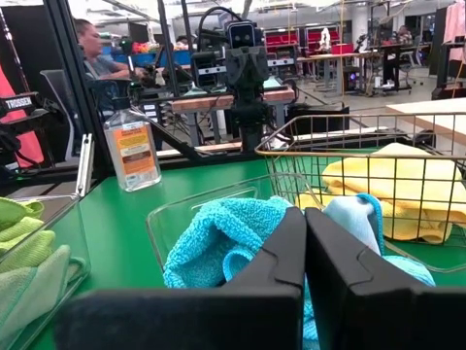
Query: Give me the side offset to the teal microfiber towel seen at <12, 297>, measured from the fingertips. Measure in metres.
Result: Best guess: 0.224 m left.
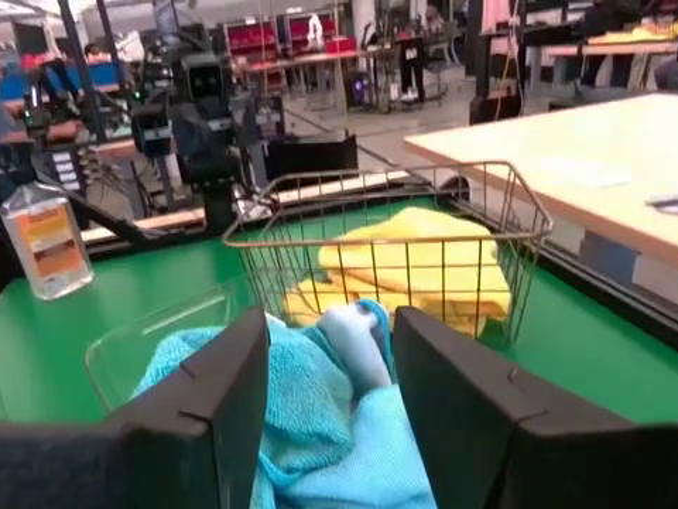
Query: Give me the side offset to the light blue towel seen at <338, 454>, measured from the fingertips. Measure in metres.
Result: Best guess: 0.013 m right.
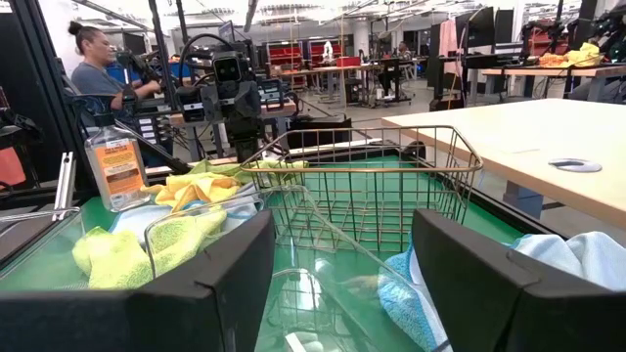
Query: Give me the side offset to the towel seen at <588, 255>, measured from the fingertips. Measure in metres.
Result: Best guess: 0.253 m right.
